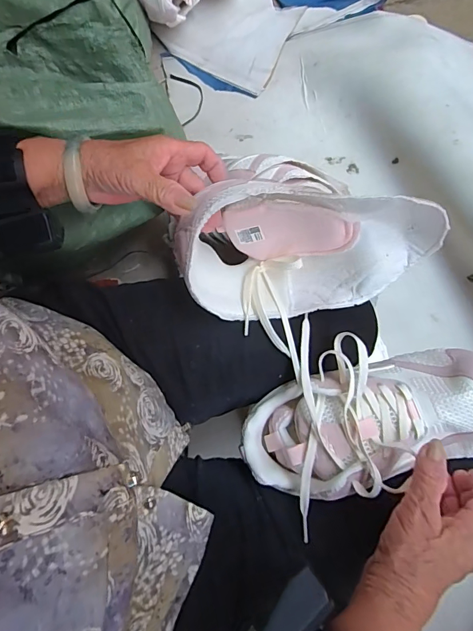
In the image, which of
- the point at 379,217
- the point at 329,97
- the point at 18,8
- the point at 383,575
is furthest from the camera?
the point at 329,97

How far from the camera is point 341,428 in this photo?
388 mm

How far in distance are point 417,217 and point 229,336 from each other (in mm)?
201

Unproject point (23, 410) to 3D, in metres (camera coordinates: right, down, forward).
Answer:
(-0.110, 0.046, 0.214)

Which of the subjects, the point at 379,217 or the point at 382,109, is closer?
the point at 379,217

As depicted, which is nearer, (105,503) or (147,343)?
(105,503)

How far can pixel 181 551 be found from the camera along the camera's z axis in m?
0.334

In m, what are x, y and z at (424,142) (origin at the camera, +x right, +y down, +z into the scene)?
(0.357, -0.332, 0.721)

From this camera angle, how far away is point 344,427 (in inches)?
15.18

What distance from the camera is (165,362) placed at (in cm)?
39.1

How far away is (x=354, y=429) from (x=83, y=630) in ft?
0.804

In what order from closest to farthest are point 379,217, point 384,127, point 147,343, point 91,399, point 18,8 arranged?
point 91,399 → point 379,217 → point 147,343 → point 18,8 → point 384,127

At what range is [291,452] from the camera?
0.396 metres

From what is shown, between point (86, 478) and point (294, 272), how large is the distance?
0.876 feet

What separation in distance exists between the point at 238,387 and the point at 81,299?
182 millimetres

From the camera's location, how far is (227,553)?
0.377 metres

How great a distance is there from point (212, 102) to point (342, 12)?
421 millimetres

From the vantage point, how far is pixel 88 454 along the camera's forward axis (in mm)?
240

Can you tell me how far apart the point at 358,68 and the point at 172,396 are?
0.828m

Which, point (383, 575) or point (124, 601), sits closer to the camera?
point (124, 601)

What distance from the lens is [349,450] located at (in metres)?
0.388

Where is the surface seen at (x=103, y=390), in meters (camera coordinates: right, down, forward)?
(-0.104, 0.055, 0.326)

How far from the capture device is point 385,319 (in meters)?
0.777
